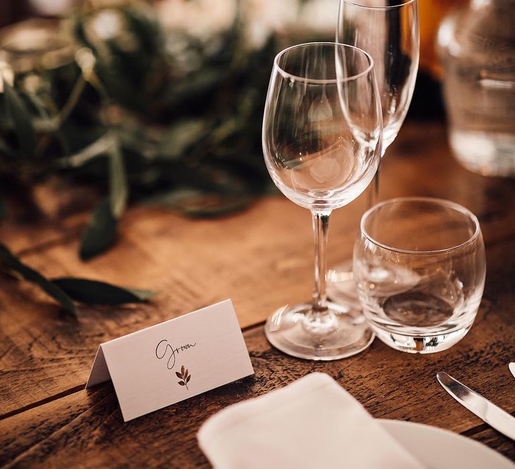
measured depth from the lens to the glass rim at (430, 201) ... 69.8 centimetres.
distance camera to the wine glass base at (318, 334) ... 68.6 centimetres.
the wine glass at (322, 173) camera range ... 62.7 centimetres.
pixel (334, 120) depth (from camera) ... 60.4 centimetres.
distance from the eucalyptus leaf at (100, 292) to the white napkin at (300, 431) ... 22.0 centimetres.
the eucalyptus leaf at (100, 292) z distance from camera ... 72.2 centimetres.
